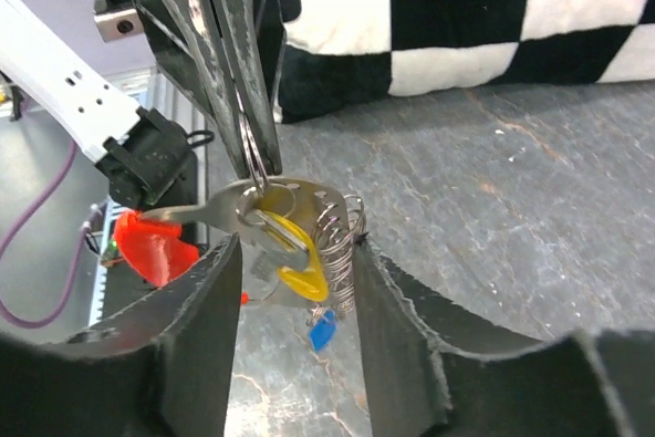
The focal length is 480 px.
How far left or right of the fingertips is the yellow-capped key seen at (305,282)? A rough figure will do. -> right: 3mm
